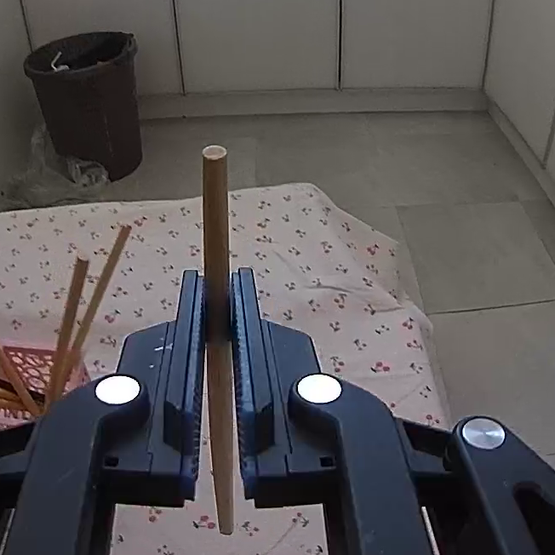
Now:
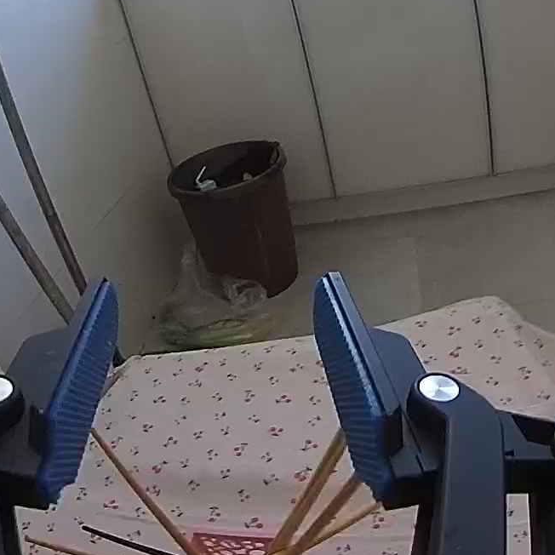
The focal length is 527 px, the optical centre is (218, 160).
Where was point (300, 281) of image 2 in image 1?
[142, 169]
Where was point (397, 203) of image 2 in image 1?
[244, 104]
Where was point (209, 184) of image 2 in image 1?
[63, 68]
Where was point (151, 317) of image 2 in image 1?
[0, 193]
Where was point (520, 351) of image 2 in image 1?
[324, 229]
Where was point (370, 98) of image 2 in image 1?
[226, 2]
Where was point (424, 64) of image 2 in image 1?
out of view
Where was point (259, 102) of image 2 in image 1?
out of view
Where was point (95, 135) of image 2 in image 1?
out of view
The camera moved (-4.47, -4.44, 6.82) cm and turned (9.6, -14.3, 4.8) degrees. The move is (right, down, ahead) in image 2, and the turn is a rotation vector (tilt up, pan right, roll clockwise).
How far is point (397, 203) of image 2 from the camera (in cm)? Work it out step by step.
In image 1: (244, 104)
Lens distortion: too large to triangulate
Estimated depth ≈ 125.9 cm
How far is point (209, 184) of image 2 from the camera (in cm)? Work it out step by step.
In image 1: (63, 68)
Lens distortion: too large to triangulate
Estimated depth ≈ 118.1 cm
